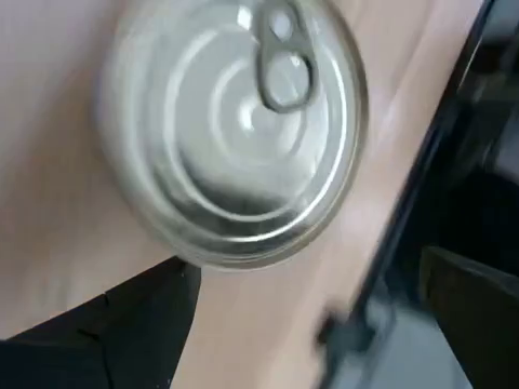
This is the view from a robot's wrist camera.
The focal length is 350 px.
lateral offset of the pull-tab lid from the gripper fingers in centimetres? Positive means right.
-2.6

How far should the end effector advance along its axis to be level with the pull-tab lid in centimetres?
3.1

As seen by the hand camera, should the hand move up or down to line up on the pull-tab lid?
up

